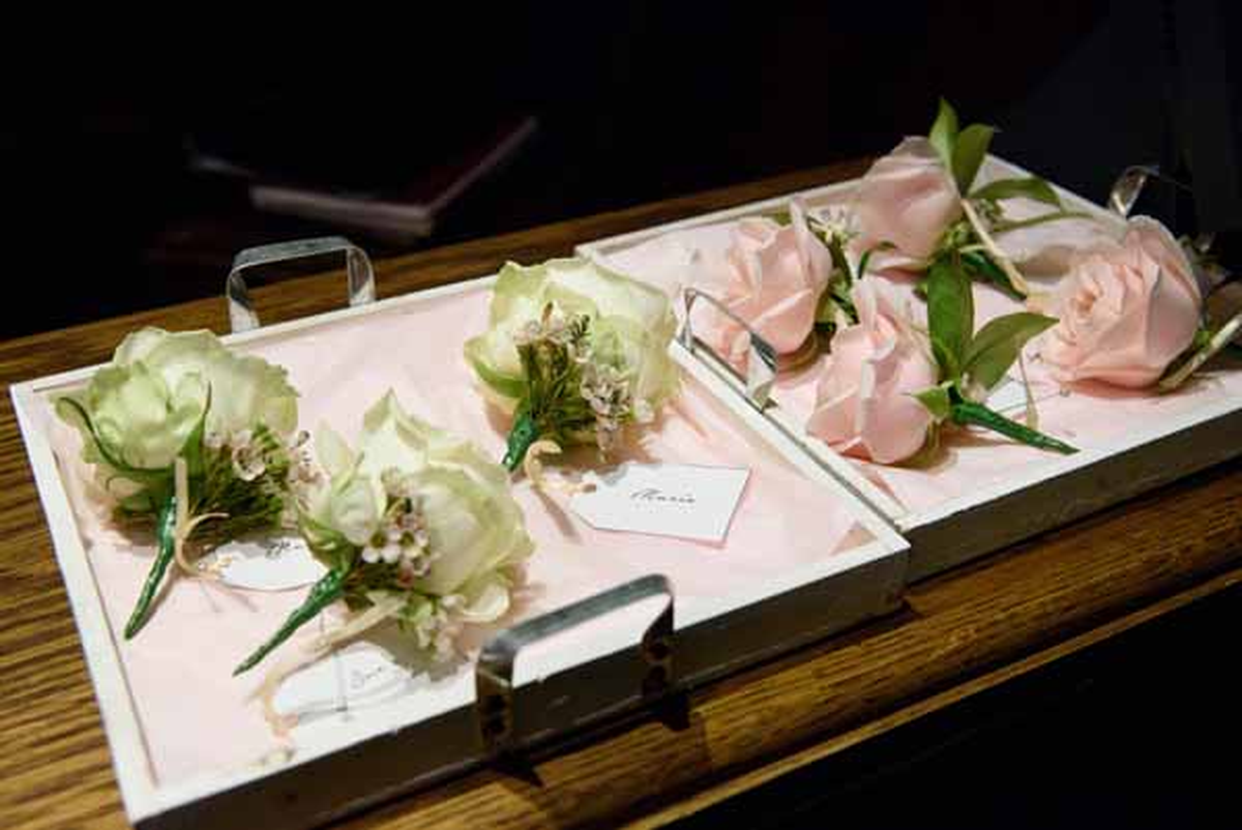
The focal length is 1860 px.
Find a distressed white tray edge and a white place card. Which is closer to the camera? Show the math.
Distressed white tray edge: at (90, 617), depth ≈ 53.7 cm
White place card: at (663, 499), depth ≈ 61.7 cm
Comparison: 53.7 < 61.7
Closer: distressed white tray edge
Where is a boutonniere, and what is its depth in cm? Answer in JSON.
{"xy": [404, 537], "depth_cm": 52.7}
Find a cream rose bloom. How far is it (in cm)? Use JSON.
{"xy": [174, 400], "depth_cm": 56.9}
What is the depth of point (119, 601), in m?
0.563
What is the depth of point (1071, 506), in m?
0.633
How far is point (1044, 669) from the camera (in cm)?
60.1
